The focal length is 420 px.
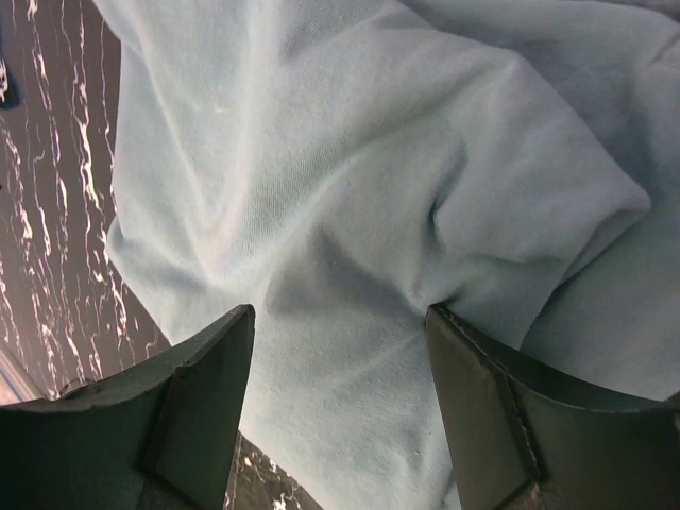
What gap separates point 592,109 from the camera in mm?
109

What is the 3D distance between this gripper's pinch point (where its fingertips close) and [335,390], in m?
0.031

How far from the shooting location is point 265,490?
0.920ft

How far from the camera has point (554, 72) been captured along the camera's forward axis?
0.112 metres

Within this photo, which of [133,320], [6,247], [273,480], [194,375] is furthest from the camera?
[6,247]

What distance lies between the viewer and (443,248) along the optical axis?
0.125 m

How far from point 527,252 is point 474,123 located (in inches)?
1.46

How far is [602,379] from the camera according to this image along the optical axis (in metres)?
0.121

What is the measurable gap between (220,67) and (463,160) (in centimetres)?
9.8

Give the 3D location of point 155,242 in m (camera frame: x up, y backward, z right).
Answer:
(0.009, -0.218, -0.099)

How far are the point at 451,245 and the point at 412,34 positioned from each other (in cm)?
6.0

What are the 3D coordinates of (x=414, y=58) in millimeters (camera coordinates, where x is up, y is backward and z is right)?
(54, -112, 19)

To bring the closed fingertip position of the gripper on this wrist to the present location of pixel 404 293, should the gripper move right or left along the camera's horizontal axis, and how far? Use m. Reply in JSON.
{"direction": "right", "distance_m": 0.022}

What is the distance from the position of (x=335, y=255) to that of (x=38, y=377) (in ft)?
2.111

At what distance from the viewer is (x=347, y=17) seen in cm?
12.3

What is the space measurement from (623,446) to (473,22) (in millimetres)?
117

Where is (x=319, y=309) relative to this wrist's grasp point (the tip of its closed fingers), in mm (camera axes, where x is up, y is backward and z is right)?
(1, -2, -7)

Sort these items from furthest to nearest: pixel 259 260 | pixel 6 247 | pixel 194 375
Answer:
pixel 6 247 > pixel 259 260 > pixel 194 375

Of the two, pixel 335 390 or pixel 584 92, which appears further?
pixel 335 390

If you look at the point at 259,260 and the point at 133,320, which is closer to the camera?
the point at 259,260

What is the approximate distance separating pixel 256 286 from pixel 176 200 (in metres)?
0.064

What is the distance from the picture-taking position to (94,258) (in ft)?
1.159

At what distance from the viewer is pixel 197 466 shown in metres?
0.092

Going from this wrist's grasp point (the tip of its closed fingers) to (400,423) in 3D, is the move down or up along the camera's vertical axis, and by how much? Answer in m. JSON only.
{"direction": "down", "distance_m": 0.038}

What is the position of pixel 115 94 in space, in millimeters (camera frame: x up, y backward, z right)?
(106, -263, -146)

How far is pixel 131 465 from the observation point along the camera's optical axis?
6.4 cm

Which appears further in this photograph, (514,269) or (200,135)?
(200,135)
